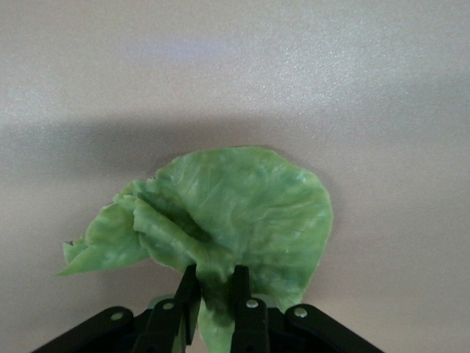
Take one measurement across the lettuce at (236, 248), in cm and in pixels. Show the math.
Physical size ≈ 10.2 cm
Endpoints: (122, 190), (307, 285)
Apparent size = √((307 − 122)² + (285 − 190)²) = 208 px
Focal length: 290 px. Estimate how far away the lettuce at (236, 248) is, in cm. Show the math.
Distance = focal length × physical size / apparent size = 290 × 10.2 / 208 = 14.2 cm
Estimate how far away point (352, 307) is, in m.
0.16
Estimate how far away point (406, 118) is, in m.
0.14
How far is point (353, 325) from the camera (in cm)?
16.4
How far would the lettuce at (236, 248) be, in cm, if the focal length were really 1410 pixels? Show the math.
Distance = focal length × physical size / apparent size = 1410 × 10.2 / 208 = 69.1 cm
